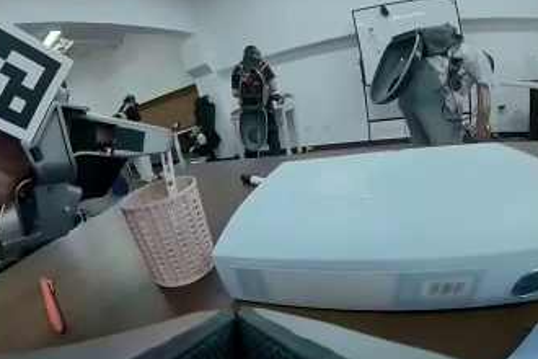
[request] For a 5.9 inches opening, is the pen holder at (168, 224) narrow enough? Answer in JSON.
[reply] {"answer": true}
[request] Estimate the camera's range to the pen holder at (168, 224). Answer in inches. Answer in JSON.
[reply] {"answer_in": 9.1}
